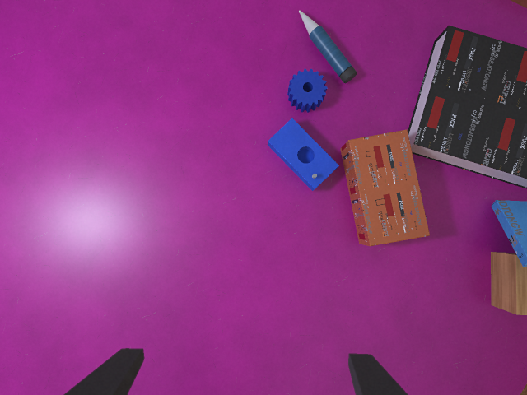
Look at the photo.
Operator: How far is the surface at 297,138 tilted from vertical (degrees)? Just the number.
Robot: 90
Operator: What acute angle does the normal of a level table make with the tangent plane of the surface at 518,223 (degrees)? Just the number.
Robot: 53
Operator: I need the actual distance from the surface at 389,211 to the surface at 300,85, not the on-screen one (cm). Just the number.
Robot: 17
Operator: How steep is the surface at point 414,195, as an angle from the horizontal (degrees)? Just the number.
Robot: 0
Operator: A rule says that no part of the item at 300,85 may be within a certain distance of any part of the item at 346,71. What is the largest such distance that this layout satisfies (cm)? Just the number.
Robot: 2
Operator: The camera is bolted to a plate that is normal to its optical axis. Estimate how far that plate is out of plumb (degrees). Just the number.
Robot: 86
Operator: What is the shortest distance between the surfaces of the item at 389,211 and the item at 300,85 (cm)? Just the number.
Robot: 5
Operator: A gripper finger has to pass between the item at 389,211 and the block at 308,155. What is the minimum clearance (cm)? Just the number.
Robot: 1
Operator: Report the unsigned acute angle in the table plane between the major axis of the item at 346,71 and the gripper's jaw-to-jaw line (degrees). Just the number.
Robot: 54
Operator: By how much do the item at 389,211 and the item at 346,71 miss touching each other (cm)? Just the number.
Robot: 7
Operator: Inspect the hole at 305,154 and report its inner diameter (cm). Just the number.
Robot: 2
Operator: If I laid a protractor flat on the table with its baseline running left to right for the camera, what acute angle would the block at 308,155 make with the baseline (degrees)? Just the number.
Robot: 46
